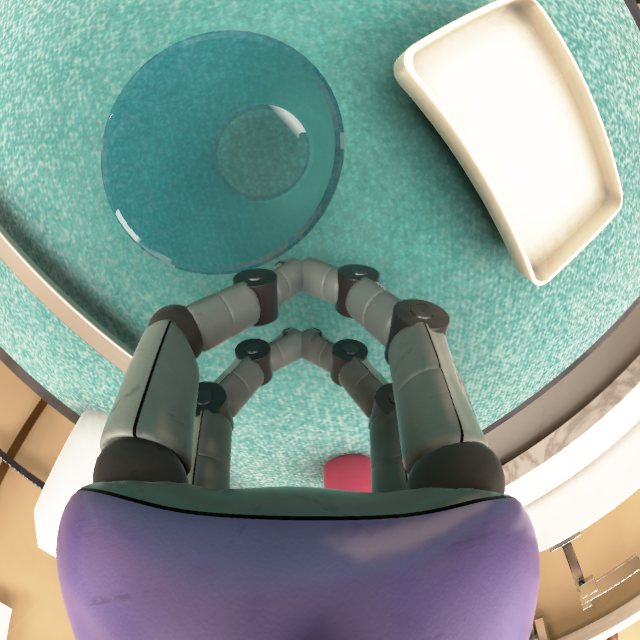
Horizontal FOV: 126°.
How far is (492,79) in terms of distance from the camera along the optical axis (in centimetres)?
8.3

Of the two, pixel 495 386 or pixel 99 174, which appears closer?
pixel 99 174

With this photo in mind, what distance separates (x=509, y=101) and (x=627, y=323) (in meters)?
0.583

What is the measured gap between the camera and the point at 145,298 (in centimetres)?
15.9

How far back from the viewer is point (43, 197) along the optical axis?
115 millimetres

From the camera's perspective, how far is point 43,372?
0.632 ft

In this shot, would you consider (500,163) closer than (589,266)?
Yes

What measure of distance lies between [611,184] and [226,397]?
0.749 ft

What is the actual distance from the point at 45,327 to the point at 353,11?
0.299 metres

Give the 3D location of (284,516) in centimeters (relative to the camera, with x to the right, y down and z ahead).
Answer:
(-0.4, 2.4, 3.0)

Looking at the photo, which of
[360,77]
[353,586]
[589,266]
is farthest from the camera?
[589,266]

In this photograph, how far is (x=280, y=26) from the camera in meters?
0.086

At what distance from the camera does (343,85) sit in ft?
0.343

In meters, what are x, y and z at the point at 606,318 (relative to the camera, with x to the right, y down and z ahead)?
(0.276, -0.001, 0.185)

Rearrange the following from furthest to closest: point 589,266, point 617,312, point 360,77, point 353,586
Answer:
point 617,312 → point 589,266 → point 360,77 → point 353,586

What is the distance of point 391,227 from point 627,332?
589 millimetres

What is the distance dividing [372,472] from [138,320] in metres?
0.167

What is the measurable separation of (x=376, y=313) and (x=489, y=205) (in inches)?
3.15

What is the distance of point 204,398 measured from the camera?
0.321ft

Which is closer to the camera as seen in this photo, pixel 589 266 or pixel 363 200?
pixel 363 200

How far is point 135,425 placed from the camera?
4.3 cm

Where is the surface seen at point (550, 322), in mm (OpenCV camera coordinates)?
(184, 2, 183)

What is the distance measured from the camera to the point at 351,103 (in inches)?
4.31
